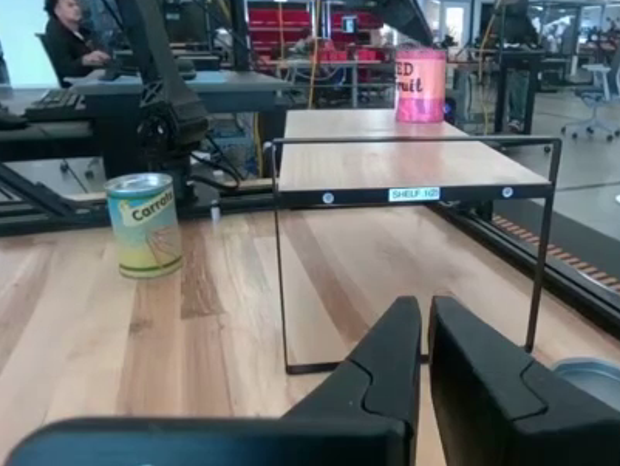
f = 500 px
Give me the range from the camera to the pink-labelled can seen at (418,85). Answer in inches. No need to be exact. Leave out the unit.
22

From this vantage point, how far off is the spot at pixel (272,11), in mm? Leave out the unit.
3923

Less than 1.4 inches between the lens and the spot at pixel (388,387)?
No.

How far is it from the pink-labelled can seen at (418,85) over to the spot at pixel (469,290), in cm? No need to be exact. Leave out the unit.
23

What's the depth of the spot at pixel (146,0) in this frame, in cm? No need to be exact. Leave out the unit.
68

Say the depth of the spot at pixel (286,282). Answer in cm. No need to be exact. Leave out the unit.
55

